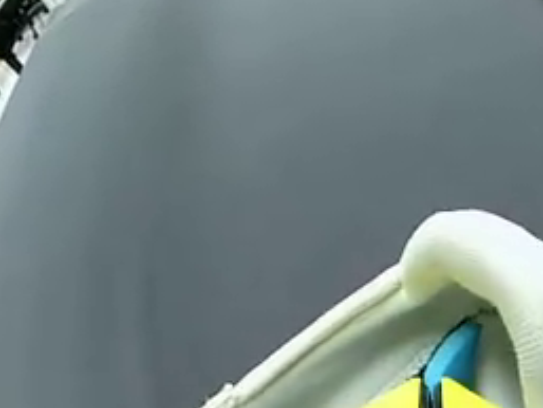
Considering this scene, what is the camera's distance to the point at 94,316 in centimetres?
28.2

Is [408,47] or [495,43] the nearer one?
[495,43]

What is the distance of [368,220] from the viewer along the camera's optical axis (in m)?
0.217

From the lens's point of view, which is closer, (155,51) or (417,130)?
(417,130)

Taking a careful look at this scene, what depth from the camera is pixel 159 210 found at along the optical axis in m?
0.295

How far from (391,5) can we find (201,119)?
16.0cm

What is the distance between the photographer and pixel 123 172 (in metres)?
0.339

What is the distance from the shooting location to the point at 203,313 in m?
0.238

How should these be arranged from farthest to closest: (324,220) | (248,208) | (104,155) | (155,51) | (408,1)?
(155,51), (104,155), (408,1), (248,208), (324,220)

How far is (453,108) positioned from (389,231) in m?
0.080

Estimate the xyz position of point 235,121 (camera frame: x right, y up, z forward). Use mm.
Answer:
(-26, 55, 301)

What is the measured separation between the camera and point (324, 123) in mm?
262

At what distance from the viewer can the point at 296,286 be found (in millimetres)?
218

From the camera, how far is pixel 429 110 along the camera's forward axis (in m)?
0.232

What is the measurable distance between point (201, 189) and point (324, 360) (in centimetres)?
18.8

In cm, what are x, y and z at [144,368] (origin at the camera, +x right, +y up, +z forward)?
(-8.0, -9.1, 24.2)

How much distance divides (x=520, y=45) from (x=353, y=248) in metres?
0.161

